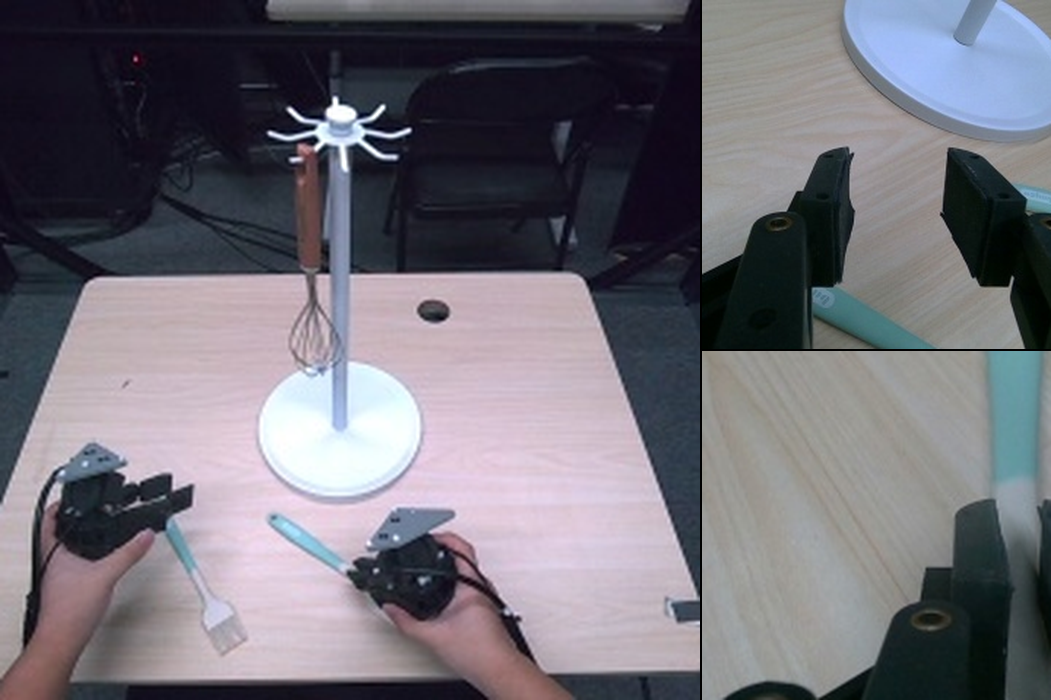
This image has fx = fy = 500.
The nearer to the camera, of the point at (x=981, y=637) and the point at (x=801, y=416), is the point at (x=981, y=637).
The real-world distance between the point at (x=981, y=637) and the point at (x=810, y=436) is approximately 3.6 inches.
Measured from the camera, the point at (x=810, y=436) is 5.8 inches away.
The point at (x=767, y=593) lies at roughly 5.1 inches from the camera.
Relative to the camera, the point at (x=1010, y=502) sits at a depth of 3.9 inches.
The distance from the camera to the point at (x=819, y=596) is 4.9 inches.
